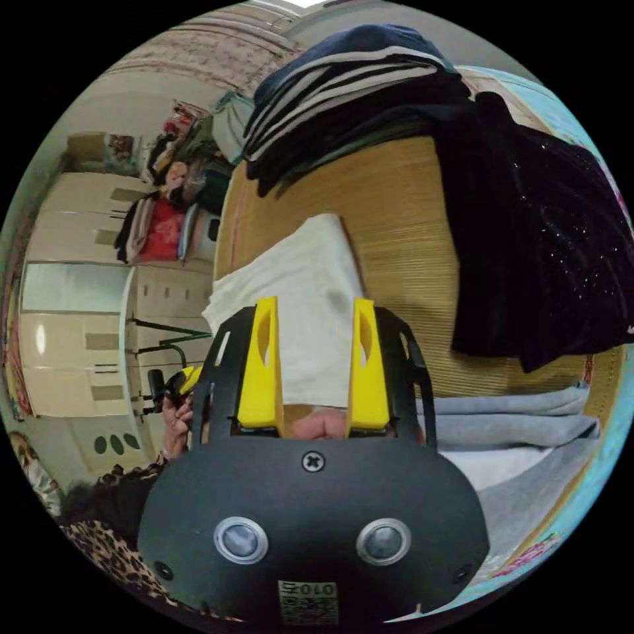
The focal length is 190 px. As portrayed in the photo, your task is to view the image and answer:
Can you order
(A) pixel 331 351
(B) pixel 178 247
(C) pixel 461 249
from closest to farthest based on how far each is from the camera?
1. (C) pixel 461 249
2. (A) pixel 331 351
3. (B) pixel 178 247

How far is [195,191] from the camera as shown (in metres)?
1.11

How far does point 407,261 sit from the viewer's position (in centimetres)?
25.9

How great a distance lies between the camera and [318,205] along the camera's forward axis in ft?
1.17

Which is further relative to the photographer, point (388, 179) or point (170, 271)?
point (170, 271)

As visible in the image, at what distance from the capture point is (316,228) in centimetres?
31.7

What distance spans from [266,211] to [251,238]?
0.09m

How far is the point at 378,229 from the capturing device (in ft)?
0.94

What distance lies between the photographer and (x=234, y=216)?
57.1 cm

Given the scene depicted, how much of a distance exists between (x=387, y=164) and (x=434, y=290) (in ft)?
0.85

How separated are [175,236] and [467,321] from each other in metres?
1.92

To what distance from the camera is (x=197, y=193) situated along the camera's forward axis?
1.17 meters

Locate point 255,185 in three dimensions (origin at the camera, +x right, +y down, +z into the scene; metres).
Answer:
(-0.218, -0.472, 0.507)

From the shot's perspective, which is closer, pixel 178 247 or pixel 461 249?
pixel 461 249

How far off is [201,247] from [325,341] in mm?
1668

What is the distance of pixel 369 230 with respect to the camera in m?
0.29

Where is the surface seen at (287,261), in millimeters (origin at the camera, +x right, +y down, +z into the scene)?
(-65, -126, 355)

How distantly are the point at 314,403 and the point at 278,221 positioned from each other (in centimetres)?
43.2

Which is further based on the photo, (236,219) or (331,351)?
(236,219)

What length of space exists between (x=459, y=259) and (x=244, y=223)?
593 millimetres

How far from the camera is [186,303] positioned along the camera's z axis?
5.751 ft

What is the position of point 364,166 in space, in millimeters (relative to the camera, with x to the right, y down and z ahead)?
(88, -319, 290)

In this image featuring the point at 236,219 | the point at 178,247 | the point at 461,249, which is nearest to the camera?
the point at 461,249
